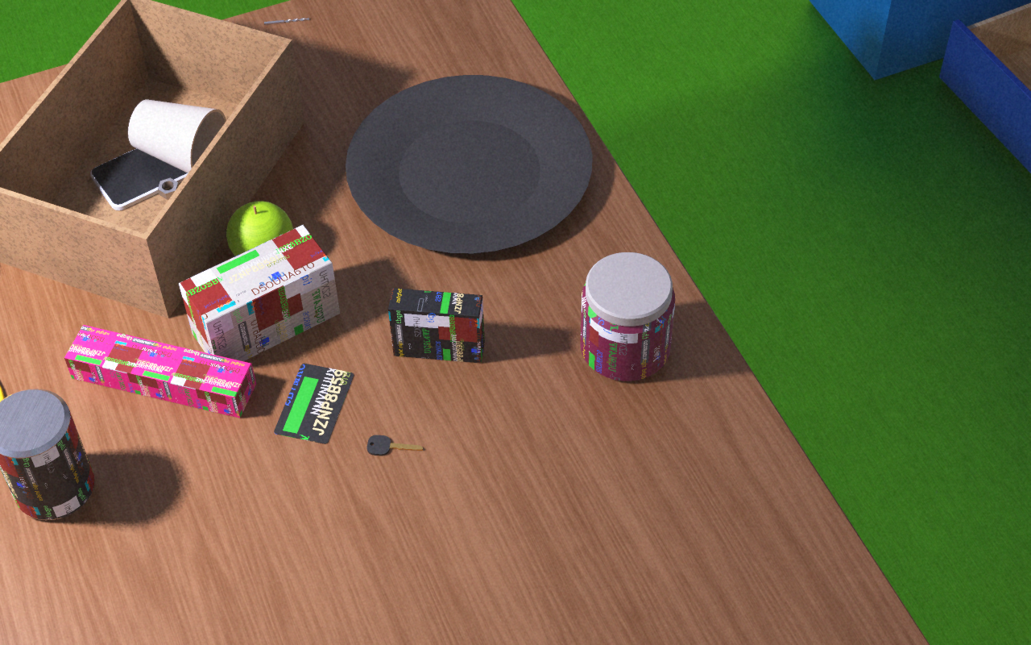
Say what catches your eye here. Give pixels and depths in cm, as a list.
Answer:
- key (386,445): 156.5 cm

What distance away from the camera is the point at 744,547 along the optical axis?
149.4 centimetres

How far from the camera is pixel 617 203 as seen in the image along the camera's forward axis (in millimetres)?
1756

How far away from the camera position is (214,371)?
62.31 inches

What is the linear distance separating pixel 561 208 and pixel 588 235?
4.0cm

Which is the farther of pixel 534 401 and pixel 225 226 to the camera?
pixel 225 226

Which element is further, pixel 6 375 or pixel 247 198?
pixel 247 198

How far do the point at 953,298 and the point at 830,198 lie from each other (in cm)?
26.7

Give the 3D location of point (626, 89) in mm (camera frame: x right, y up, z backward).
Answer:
(191, 400, -2861)

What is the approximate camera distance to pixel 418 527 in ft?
4.960

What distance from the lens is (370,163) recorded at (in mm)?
1780

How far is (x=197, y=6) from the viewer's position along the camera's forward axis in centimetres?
301.2

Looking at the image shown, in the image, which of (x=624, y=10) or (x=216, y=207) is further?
(x=624, y=10)

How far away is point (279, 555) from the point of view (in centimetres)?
149.5

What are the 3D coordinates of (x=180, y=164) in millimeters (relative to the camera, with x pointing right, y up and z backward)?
(-350, 166, -1739)

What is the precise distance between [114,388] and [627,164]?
131.4 cm

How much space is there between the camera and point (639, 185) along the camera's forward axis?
2721 mm

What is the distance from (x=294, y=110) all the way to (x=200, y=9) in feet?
4.239
